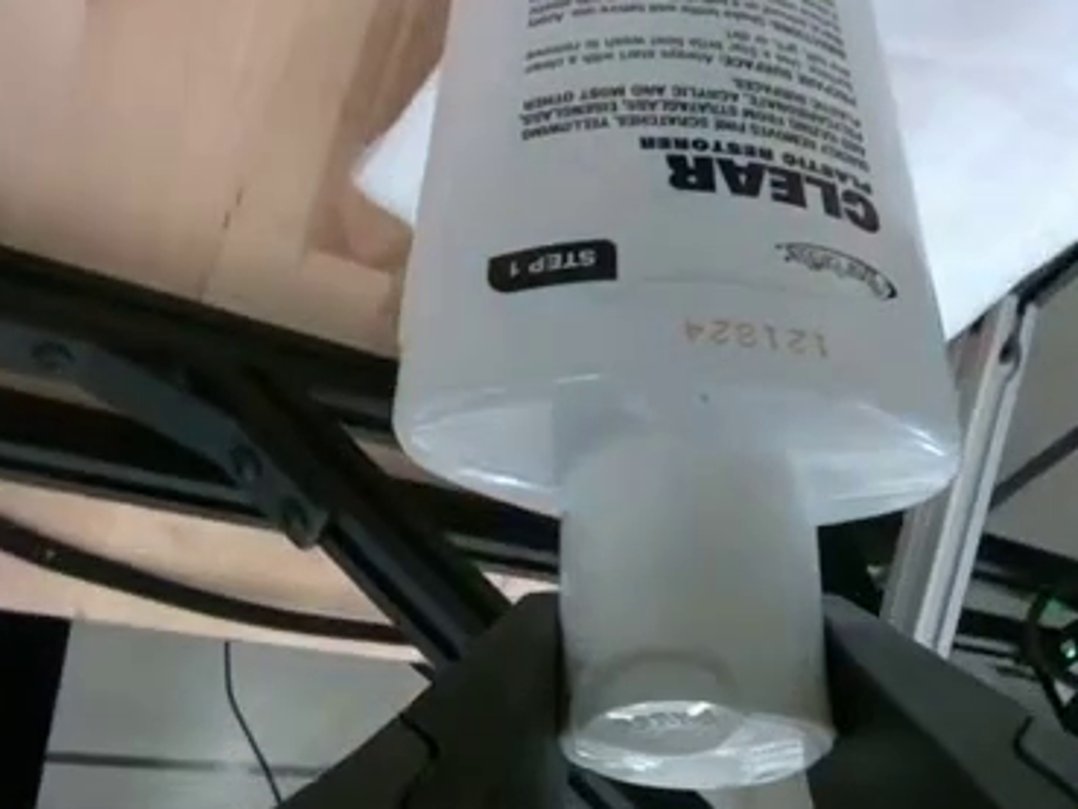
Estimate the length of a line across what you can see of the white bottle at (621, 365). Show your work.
True span ~ 6.2 cm
Opposite edges: (404, 365), (945, 365)
Span in pixels = 945 - 404 = 541 px
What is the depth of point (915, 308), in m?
0.112
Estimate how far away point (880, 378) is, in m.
0.102
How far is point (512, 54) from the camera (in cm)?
12.1
